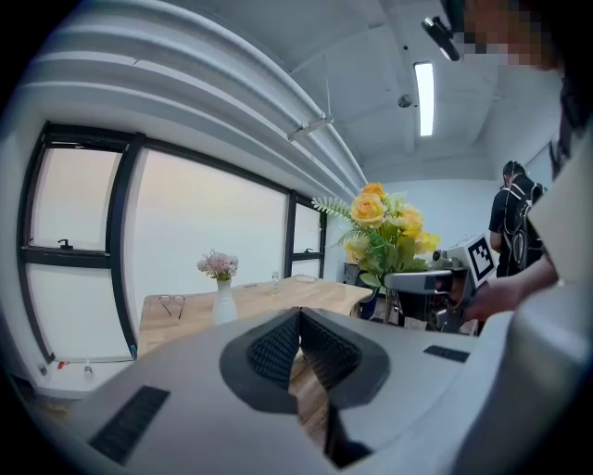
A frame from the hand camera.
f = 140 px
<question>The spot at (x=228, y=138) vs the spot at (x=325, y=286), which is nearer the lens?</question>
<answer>the spot at (x=228, y=138)</answer>
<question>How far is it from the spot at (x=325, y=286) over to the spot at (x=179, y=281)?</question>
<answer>roughly 120.7 cm</answer>
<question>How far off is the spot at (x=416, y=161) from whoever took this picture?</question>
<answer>roughly 247.4 cm</answer>
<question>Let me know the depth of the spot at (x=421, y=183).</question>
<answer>roughly 241.8 cm</answer>
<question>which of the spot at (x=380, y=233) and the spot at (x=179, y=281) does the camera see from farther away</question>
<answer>the spot at (x=179, y=281)</answer>
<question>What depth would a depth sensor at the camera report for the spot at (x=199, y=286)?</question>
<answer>roughly 101.6 cm</answer>
